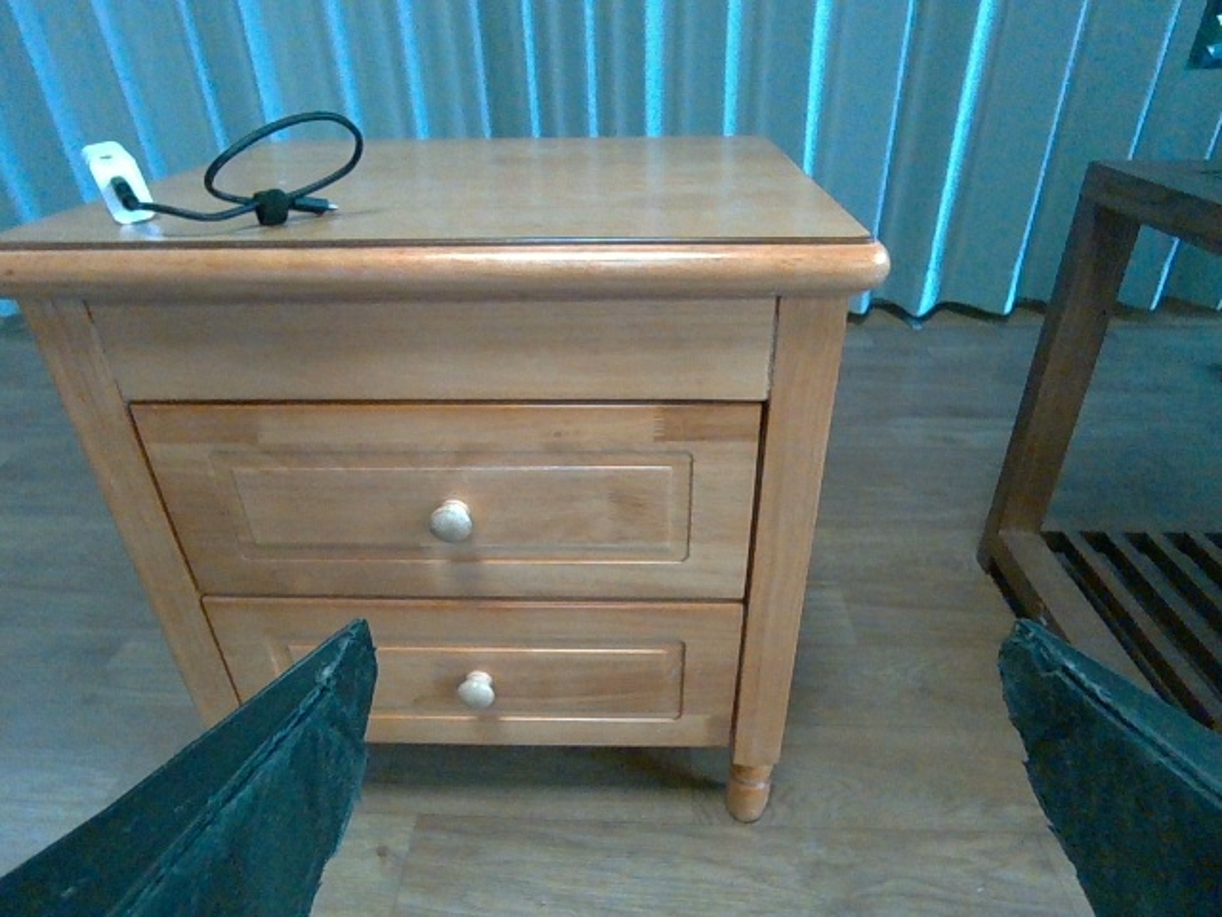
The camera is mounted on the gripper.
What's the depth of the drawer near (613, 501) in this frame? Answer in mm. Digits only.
469
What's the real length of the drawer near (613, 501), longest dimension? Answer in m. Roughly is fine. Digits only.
0.37
